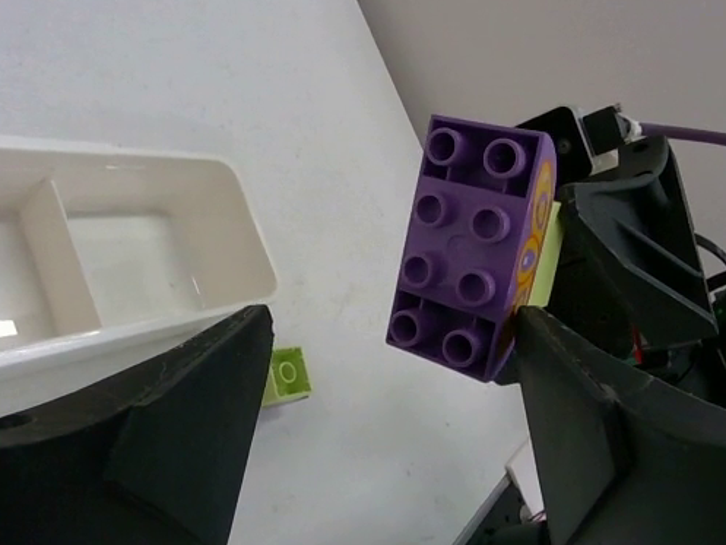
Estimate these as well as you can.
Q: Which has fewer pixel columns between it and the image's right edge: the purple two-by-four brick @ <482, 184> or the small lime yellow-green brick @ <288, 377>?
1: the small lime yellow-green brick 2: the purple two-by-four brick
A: 2: the purple two-by-four brick
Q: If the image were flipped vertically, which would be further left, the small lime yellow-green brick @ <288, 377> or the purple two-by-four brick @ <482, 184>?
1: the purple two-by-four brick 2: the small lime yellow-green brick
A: 2: the small lime yellow-green brick
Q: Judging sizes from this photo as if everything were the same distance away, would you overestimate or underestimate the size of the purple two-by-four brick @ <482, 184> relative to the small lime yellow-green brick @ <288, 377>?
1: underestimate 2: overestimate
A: 2: overestimate
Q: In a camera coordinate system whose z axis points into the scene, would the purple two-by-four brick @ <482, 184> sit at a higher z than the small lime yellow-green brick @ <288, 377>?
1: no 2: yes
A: 1: no
